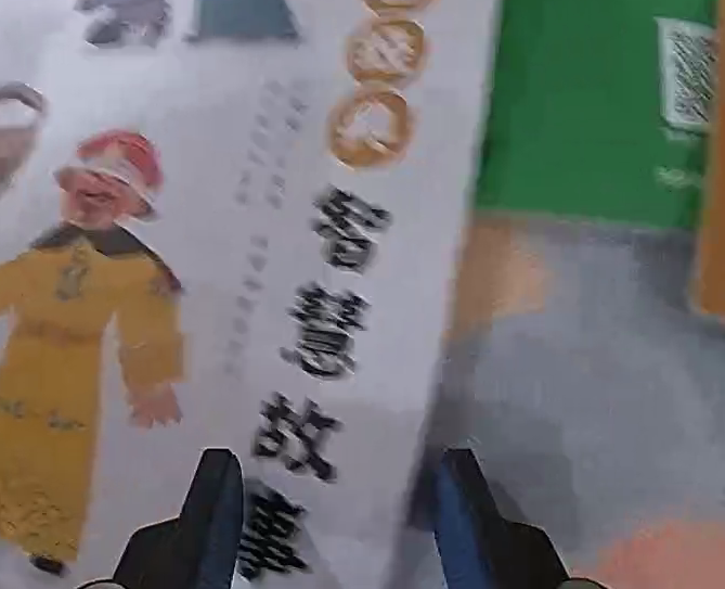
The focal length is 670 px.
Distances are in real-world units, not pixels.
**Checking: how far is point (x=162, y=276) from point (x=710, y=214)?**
0.114 meters.

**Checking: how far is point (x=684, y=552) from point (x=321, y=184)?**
0.102 meters.

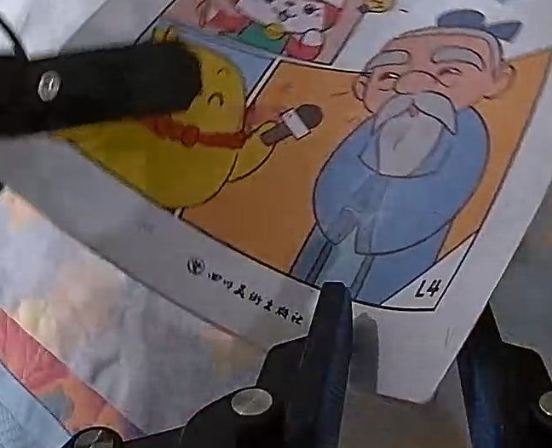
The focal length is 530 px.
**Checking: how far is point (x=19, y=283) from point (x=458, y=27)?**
0.267 meters.

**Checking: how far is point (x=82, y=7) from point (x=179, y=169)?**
0.260 meters.

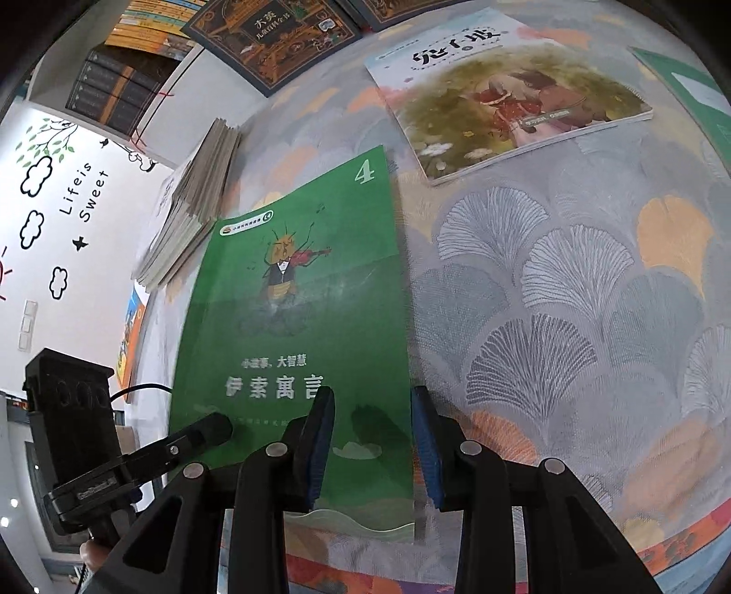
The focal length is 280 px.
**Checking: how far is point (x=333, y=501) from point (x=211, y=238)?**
0.234 meters.

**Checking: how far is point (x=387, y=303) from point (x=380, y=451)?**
0.068 meters.

